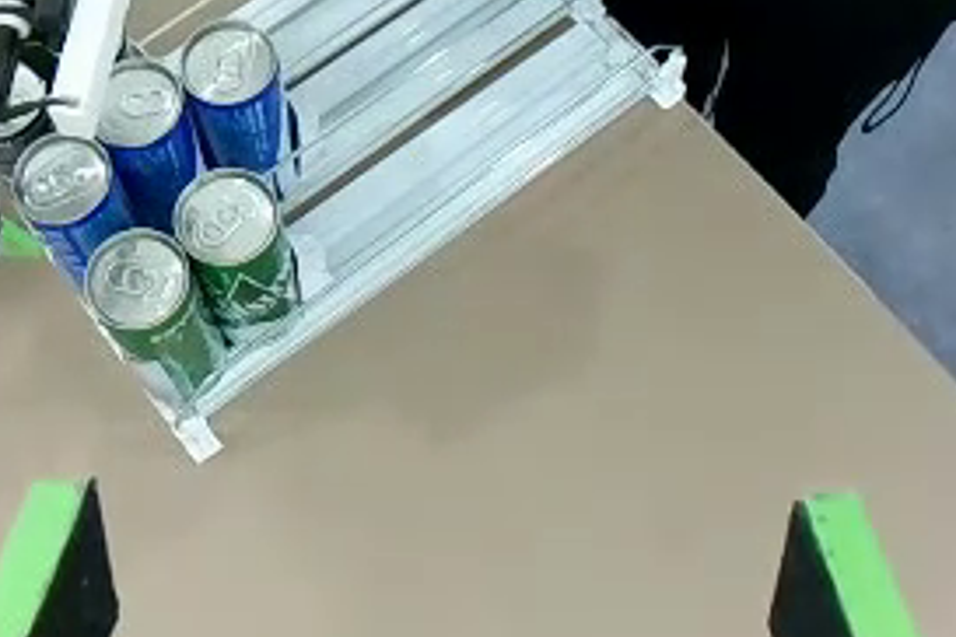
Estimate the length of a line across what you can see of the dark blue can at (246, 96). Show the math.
Physical size ≈ 4.9 cm
Edges: (193, 114), (283, 84)
Apparent size = √((283 - 193)² + (114 - 84)²) = 95 px
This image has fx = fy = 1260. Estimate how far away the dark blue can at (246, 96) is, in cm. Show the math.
Depth = focal length · physical size / apparent size = 1260 · 4.9 / 95 = 65.0 cm
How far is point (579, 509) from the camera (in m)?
0.68
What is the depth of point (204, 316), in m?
0.64
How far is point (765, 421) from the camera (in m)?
0.70
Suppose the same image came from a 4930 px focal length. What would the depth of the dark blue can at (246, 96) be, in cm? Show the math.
Depth = focal length · physical size / apparent size = 4930 · 4.9 / 95 = 254.3 cm
